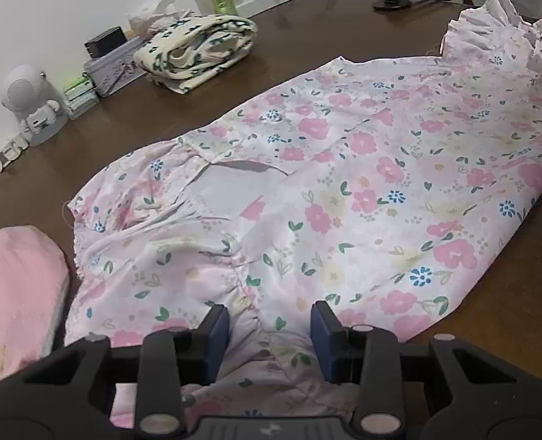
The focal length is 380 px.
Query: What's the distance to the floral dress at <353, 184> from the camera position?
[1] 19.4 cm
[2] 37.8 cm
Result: [1]
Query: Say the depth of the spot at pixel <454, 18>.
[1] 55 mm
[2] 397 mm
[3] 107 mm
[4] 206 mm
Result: [2]
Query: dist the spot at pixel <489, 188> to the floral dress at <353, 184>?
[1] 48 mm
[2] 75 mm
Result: [2]
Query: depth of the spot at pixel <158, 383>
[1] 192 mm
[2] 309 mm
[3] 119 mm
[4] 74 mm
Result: [4]
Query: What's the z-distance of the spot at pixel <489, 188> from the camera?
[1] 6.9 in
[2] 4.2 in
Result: [1]
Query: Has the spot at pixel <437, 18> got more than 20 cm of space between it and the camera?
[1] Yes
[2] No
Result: [1]
